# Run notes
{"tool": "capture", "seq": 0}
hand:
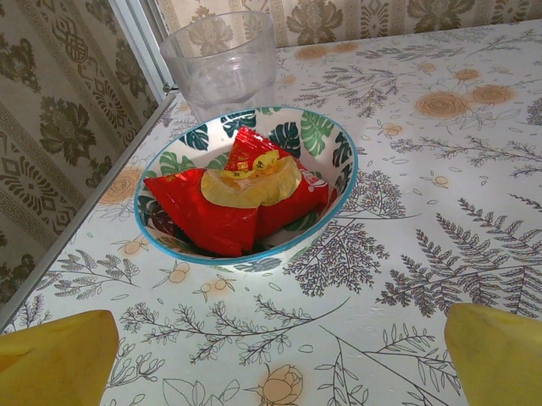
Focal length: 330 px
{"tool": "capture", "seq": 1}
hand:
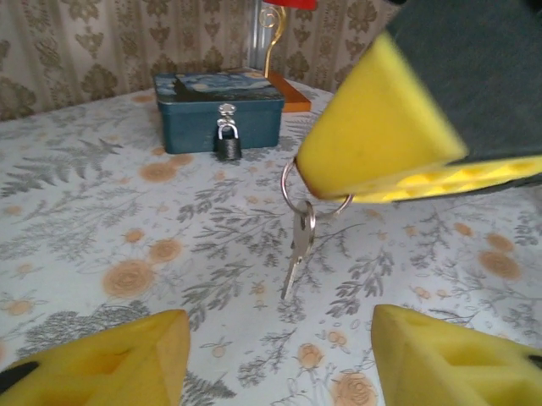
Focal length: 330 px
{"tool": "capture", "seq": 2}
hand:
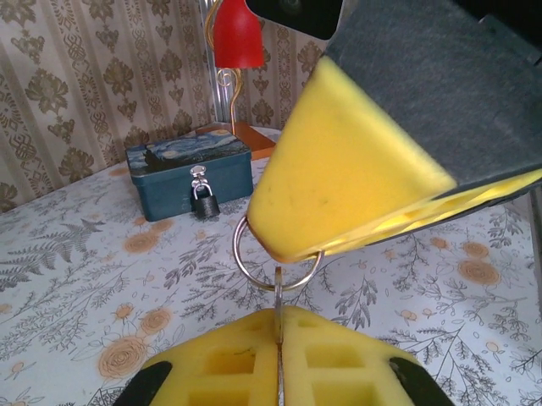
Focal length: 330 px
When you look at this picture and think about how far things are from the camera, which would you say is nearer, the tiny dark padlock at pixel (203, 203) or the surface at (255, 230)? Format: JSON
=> {"value": "surface at (255, 230)"}
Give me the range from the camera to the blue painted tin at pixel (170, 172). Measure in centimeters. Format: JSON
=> {"value_cm": 44.9}
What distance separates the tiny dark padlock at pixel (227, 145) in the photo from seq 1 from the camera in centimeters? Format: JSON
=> {"value_cm": 44.4}
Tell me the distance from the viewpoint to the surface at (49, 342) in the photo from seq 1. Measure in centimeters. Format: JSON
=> {"value_cm": 23.0}
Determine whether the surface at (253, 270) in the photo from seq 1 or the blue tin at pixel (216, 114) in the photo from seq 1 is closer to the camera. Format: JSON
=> {"value": "surface at (253, 270) in the photo from seq 1"}
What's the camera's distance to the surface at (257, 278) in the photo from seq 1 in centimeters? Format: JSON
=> {"value_cm": 29.3}
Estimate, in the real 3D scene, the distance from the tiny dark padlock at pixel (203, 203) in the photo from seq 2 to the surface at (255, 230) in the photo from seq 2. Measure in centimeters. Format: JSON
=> {"value_cm": 40.1}
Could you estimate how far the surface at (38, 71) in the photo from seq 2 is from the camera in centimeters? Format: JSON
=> {"value_cm": 53.3}
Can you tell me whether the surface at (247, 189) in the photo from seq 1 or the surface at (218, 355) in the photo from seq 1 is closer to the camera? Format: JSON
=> {"value": "surface at (218, 355) in the photo from seq 1"}
